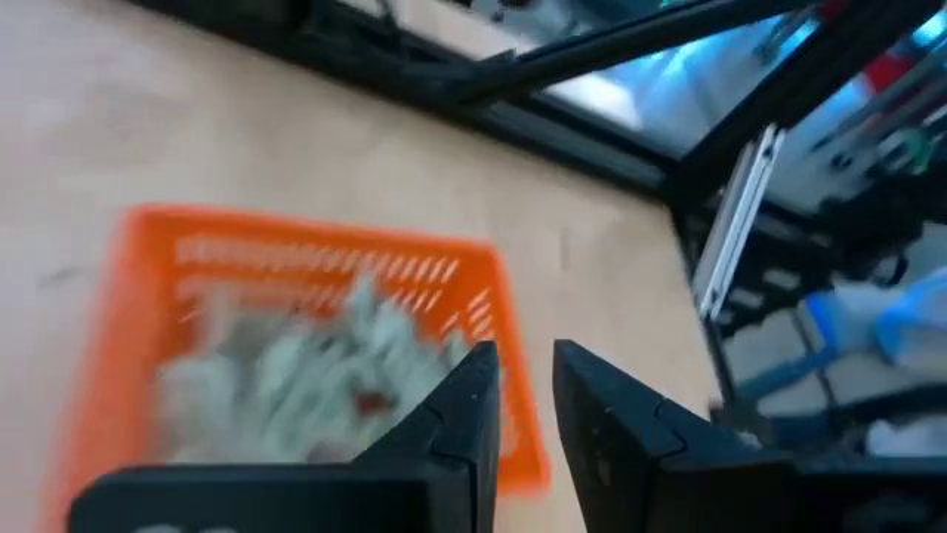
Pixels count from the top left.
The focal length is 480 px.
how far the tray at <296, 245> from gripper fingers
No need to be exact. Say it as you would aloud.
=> One hundred twenty-six millimetres
